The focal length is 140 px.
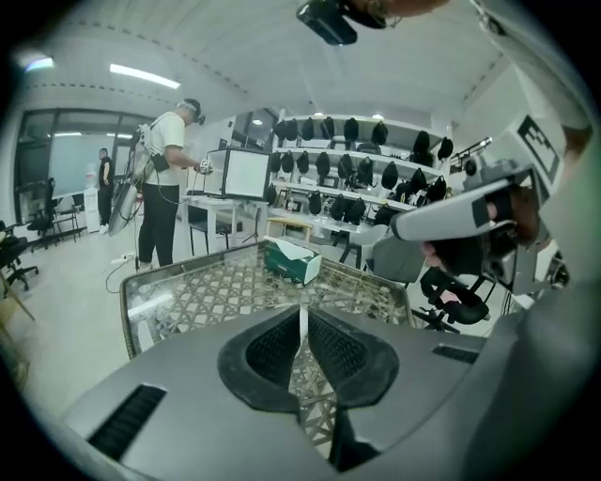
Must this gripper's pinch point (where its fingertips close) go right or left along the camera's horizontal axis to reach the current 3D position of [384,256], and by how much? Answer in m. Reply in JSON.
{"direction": "right", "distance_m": 0.571}

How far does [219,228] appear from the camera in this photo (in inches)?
60.06

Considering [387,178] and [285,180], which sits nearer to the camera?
[387,178]

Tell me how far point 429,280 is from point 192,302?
140.3cm

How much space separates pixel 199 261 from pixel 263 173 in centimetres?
100.2

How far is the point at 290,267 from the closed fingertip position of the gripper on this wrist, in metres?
0.29

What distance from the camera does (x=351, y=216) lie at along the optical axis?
1360mm

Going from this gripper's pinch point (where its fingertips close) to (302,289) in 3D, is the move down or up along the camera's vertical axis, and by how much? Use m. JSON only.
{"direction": "down", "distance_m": 0.087}

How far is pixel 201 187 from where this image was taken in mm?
2857

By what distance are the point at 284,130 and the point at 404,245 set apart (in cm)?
169.7

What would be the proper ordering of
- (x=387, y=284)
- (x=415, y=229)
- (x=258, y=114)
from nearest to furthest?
(x=415, y=229) < (x=387, y=284) < (x=258, y=114)

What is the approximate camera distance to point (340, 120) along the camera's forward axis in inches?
48.30

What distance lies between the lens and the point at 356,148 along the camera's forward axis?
1.42 metres

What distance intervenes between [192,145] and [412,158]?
4534 mm

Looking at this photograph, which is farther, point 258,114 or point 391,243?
point 258,114

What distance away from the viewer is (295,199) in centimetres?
179.5

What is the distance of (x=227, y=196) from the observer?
110.7cm

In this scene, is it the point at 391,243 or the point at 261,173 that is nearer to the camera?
the point at 391,243

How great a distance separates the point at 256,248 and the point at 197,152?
13.798ft

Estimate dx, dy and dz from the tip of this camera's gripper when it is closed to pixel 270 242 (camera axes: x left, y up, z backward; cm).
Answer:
(10.7, 4.4, -31.3)

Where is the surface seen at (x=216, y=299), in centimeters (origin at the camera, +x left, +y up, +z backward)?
(20.1, -13.7, -28.2)

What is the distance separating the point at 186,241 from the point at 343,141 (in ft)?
6.90

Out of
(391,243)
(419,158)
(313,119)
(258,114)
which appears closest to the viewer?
(391,243)

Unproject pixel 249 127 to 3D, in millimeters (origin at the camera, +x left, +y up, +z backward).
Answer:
(2033, 4218, -4295)

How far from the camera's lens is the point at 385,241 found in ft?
2.96

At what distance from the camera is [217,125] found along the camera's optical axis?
9.967 ft

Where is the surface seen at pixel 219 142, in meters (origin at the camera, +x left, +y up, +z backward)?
(2.475, 2.863, -3.312)
